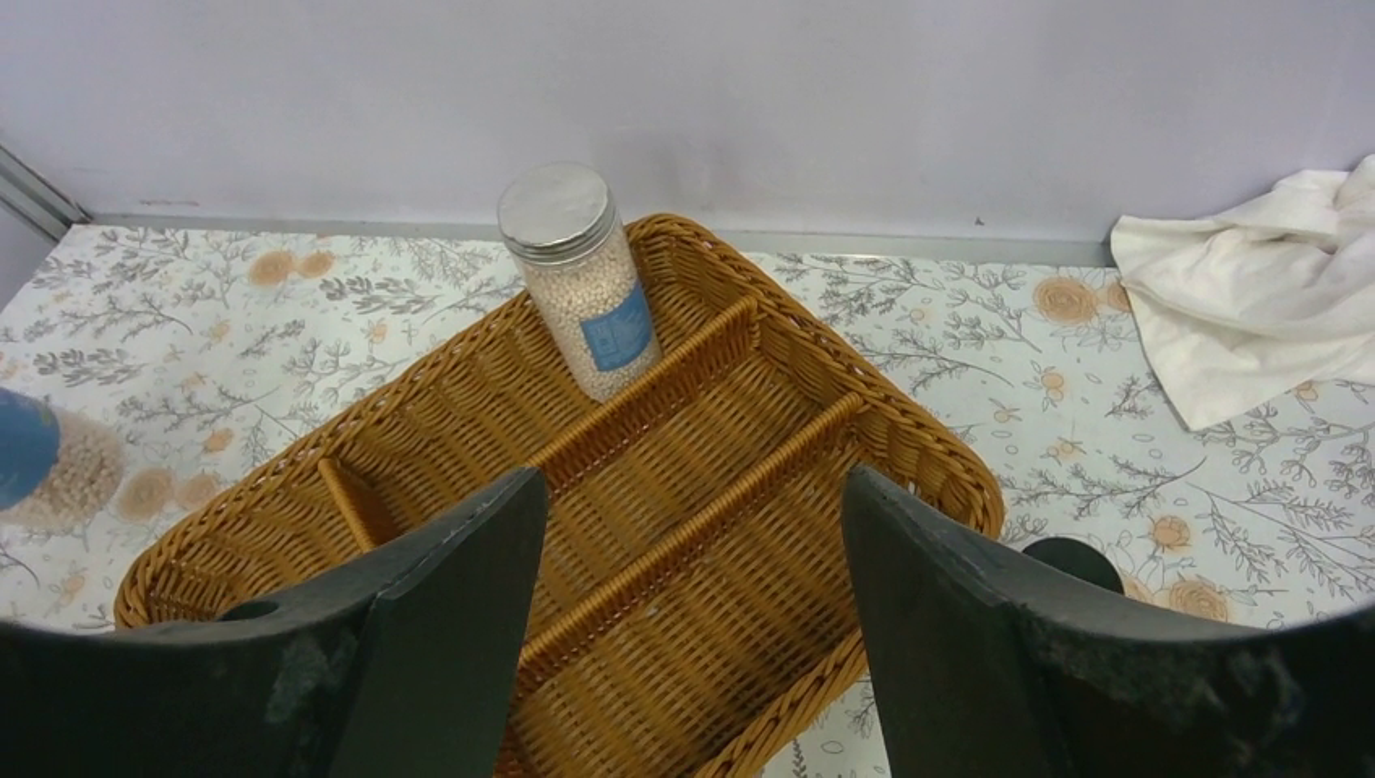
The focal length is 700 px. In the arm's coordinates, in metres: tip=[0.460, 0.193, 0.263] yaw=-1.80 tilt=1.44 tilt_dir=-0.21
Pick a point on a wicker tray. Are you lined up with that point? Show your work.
Wicker tray: pixel (694, 649)
Where the gripper would land if lowered vertically: (762, 690)
Gap right in the image ≈ -0.035 m
Gap up in the image ≈ 0.022 m
Image right, in the arm's axes = (cos(yaw), sin(yaw)) = (cos(-1.80), sin(-1.80)) = (-0.227, -0.974)
Image up, in the arm's axes = (-sin(yaw), cos(yaw)) = (0.974, -0.227)
Move = gap right × image right + gap up × image up = -0.035 × (-0.227, -0.974) + 0.022 × (0.974, -0.227) = (0.029, 0.029) m
New position = tip + move = (0.460, 0.193) + (0.029, 0.029) = (0.489, 0.222) m
Distance to move = √(0.029² + 0.029²) = 0.041 m
Lined up (within 0.02 m)? 0.041 ≥ 0.02, so no
